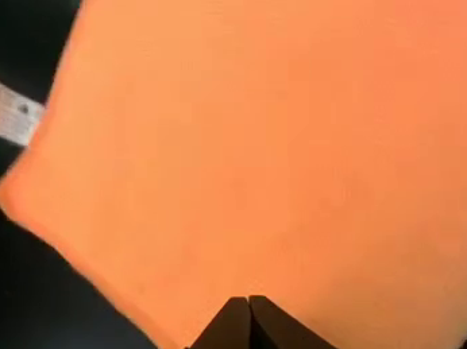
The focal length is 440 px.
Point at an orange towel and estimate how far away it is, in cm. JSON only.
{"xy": [311, 150], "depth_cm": 13.5}
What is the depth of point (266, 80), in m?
0.146
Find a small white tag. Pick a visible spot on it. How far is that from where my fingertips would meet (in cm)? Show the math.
Where the fingertips would meet: pixel (246, 314), depth ≈ 10.9 cm
Small white tag: pixel (14, 111), depth ≈ 24.8 cm
Ahead = object depth - fingertip depth = 24.8 - 10.9 = 13.9 cm
Right of the fingertips ≈ -11.8 cm
Down from the fingertips ≈ -9.2 cm
Total distance = √(ahead² + right² + down²) = √(13.9² + (-11.8)² + (-9.2)²) = 20.4 cm
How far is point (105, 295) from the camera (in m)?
0.186
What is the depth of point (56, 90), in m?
0.217
